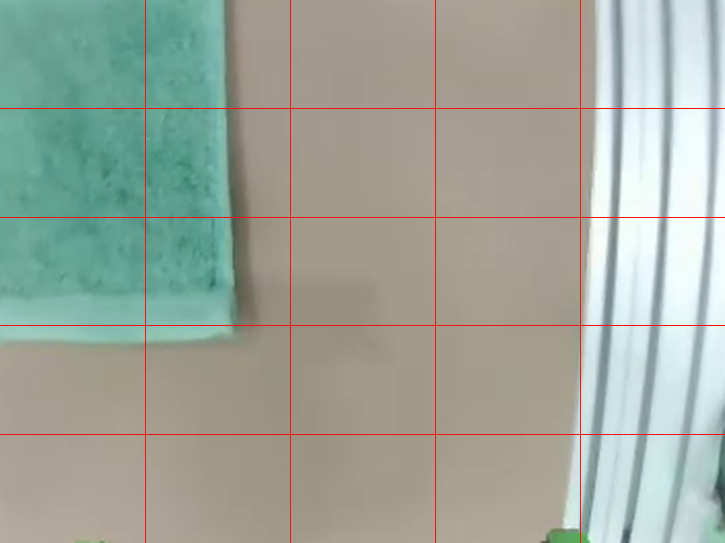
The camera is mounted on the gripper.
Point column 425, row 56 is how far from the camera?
~26.3cm
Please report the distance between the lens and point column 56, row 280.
~28.1cm
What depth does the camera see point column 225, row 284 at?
~28.0cm
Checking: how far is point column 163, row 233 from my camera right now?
~27.7cm
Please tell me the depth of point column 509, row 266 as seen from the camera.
~27.5cm
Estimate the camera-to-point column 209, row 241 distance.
~27.7cm
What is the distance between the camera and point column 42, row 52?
~26.6cm
